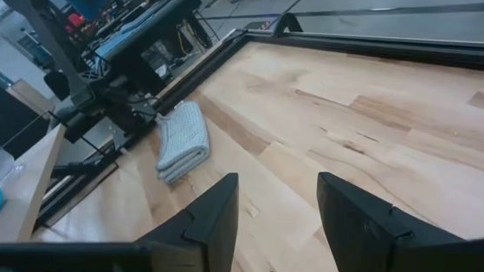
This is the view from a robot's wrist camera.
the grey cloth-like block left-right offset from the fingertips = Left 138mm
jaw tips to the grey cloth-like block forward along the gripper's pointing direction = 404mm
